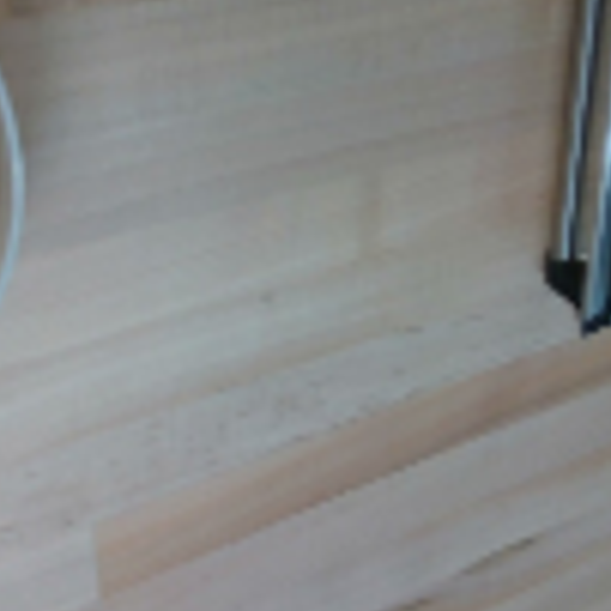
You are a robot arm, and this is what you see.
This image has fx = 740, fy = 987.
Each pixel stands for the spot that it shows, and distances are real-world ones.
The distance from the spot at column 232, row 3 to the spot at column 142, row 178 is 7 centimeters.
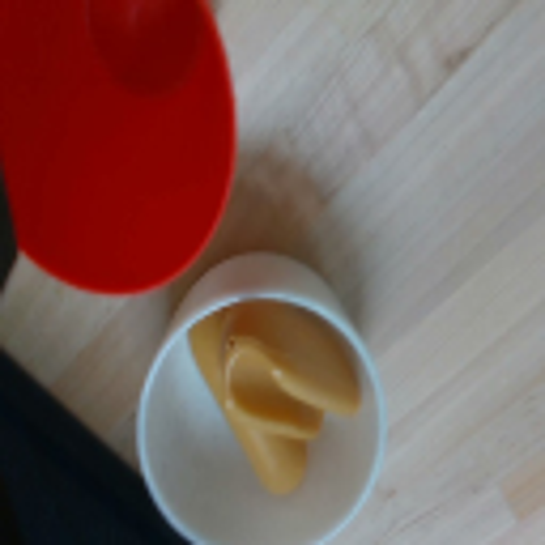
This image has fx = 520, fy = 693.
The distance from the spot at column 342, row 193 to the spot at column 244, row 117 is 5 centimeters.
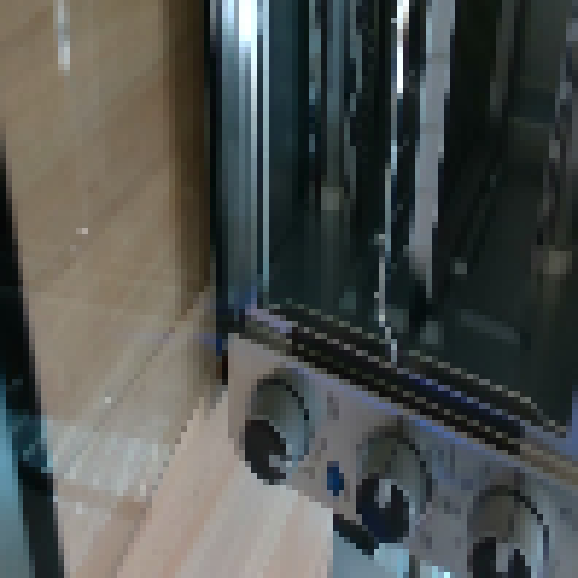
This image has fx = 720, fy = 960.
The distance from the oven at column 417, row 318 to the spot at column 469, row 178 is 13 centimeters.
